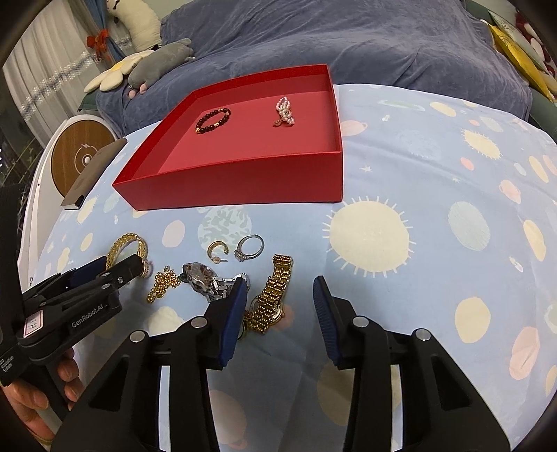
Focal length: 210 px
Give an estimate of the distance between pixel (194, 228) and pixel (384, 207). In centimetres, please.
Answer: 16.5 cm
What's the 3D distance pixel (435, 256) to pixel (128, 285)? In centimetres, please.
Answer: 26.5 cm
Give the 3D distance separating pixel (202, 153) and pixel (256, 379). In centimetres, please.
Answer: 25.3 cm
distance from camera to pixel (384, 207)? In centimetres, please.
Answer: 15.5 cm
